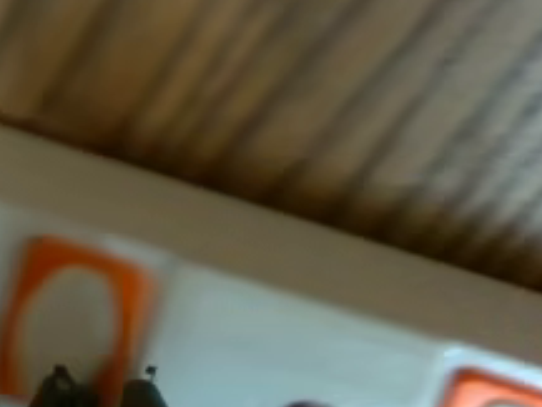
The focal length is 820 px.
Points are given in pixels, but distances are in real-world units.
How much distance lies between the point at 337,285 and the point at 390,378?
12 mm

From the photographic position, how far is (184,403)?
0.103 m

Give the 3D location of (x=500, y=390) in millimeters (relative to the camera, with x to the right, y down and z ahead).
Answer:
(27, 22, 109)

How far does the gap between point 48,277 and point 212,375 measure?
23 millimetres

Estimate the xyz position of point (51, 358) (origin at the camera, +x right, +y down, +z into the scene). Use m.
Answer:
(-0.027, 0.019, 0.100)

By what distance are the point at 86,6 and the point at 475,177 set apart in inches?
2.23

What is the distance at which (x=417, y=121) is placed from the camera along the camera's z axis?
111mm

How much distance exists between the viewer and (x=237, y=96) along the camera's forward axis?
0.108 metres

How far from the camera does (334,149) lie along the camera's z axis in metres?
0.113

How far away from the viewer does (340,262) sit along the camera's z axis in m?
0.111

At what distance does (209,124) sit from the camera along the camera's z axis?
0.361 ft

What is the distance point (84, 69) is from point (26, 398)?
4.3 centimetres

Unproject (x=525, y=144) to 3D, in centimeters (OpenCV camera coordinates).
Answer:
(3.2, -0.8, 11.4)

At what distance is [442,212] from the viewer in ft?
0.391

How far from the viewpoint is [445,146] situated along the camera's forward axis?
0.113 m

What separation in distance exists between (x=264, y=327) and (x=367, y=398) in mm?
16

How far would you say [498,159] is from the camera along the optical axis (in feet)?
0.376

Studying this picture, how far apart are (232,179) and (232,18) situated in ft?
0.078
